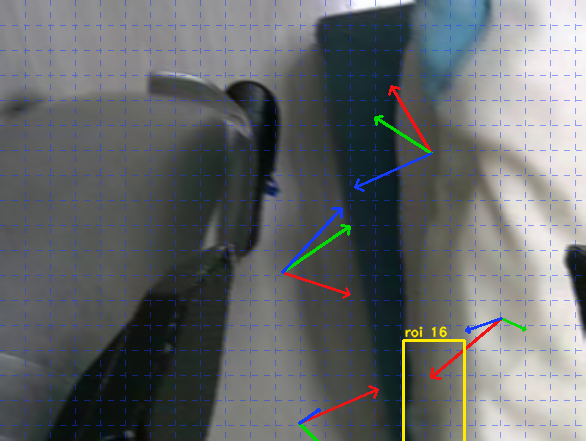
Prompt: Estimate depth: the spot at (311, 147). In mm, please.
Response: 648 mm

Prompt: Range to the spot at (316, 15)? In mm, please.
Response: 610 mm

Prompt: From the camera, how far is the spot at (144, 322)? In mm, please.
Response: 86 mm

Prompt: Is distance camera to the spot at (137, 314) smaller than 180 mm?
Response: Yep

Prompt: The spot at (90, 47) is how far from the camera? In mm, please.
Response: 629 mm

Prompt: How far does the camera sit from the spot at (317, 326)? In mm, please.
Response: 699 mm

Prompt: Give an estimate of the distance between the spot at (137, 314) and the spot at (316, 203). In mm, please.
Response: 587 mm

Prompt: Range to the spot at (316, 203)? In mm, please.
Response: 672 mm

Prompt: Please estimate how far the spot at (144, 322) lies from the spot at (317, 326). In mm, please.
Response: 625 mm

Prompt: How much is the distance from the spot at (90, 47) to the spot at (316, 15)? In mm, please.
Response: 248 mm

